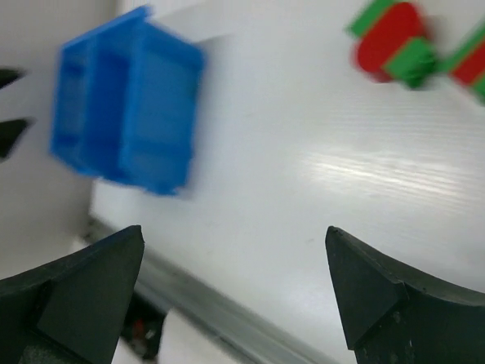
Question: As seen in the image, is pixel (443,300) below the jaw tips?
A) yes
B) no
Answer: A)

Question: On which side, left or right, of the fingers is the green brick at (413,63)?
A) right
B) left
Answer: A)

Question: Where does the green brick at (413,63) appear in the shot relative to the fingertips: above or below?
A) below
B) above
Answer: B)

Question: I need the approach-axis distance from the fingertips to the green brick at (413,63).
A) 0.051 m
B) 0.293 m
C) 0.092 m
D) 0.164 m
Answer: D)

